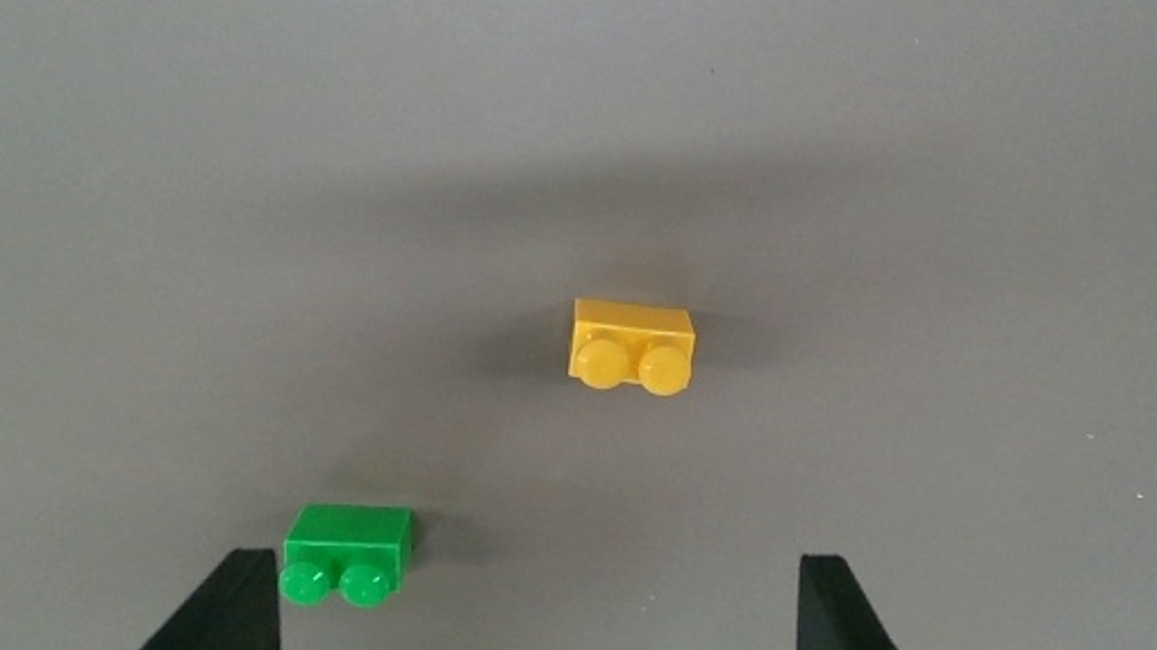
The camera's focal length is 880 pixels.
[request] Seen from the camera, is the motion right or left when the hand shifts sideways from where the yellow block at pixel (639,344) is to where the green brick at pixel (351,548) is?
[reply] left
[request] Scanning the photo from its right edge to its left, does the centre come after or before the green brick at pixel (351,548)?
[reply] before
